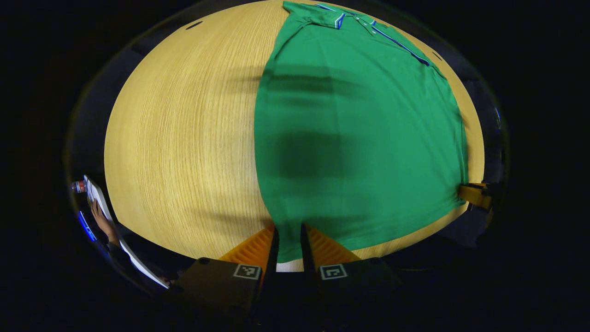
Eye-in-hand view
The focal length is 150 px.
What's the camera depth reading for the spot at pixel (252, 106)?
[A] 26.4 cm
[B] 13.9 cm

[B] 13.9 cm

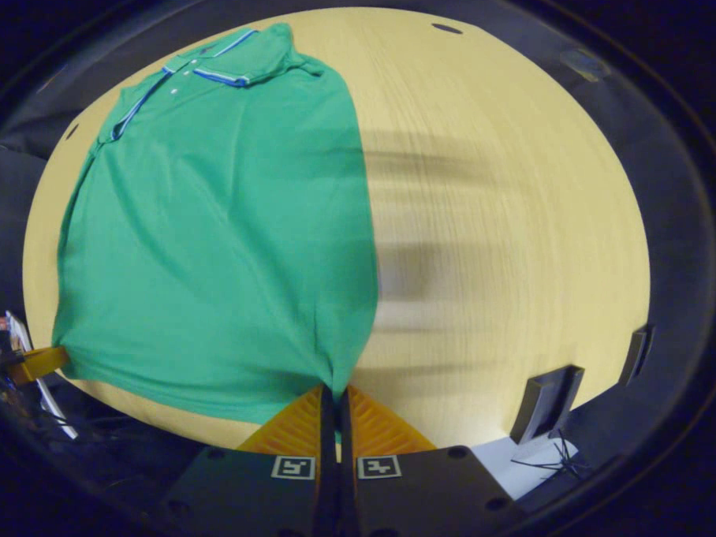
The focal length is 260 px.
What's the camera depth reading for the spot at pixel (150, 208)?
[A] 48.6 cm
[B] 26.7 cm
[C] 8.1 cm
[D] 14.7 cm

[D] 14.7 cm

